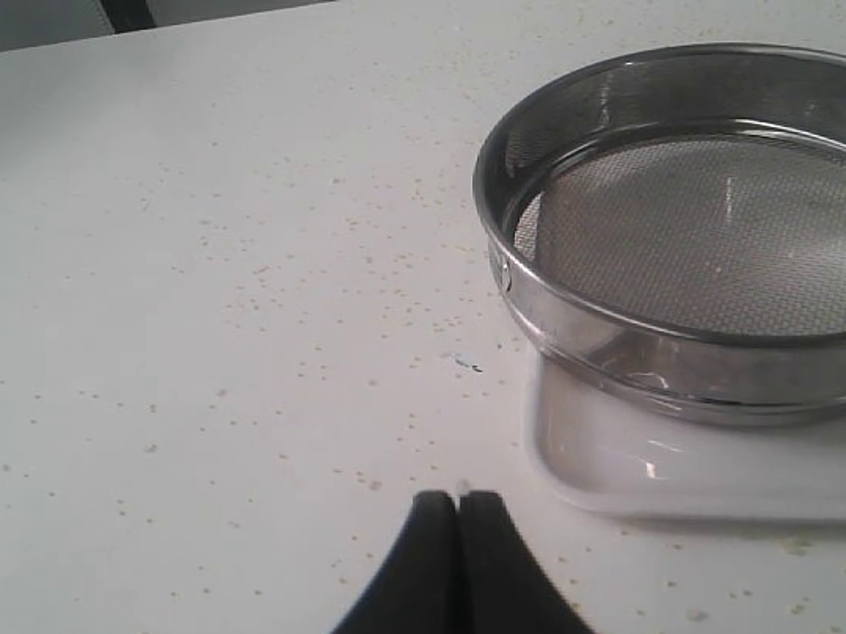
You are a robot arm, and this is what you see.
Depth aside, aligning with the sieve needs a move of 12 centimeters right and 0 centimeters up.
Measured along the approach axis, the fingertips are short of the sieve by 24 centimeters.
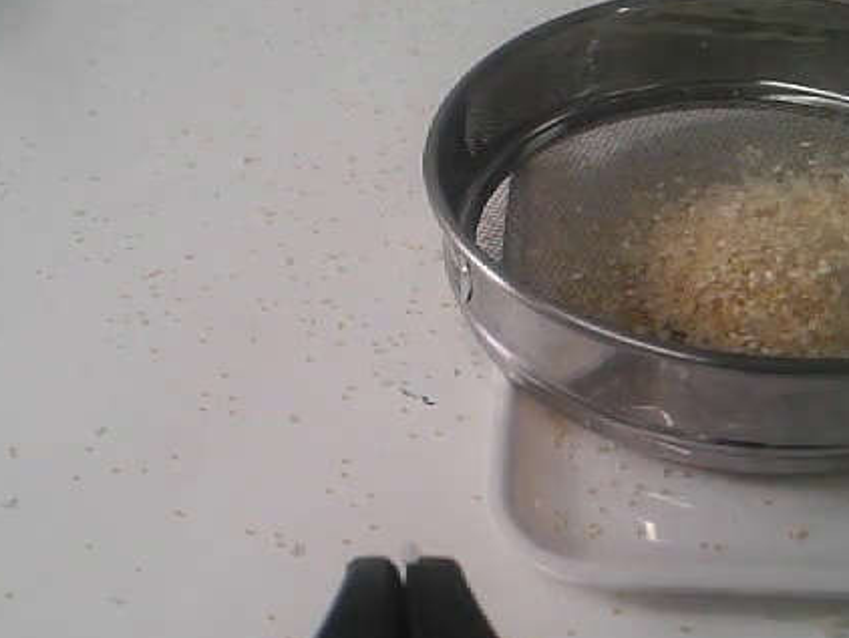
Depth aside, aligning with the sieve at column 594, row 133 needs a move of 8 centimeters right and 2 centimeters up.
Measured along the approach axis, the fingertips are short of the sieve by 29 centimeters.
